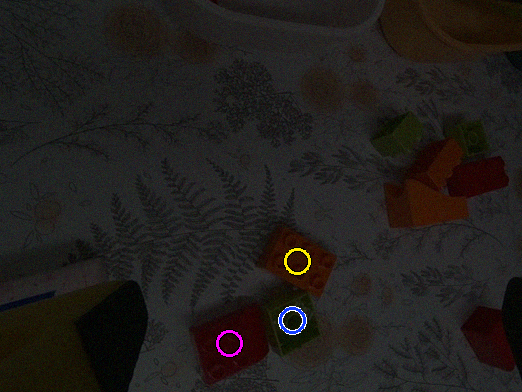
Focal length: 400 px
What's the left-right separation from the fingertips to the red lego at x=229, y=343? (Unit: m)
0.06 m to the left
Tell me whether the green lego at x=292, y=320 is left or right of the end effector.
left
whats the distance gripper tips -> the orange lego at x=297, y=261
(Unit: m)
approximately 0.19 m
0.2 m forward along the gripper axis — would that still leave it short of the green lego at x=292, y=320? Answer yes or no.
no
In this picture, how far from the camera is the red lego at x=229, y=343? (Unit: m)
approximately 0.25 m
